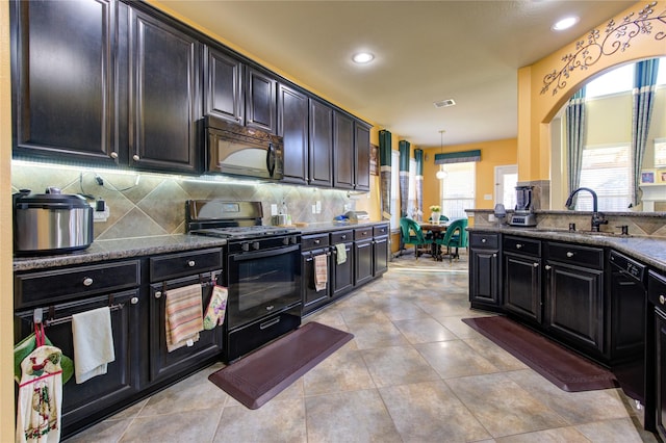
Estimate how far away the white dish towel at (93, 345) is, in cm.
133.9
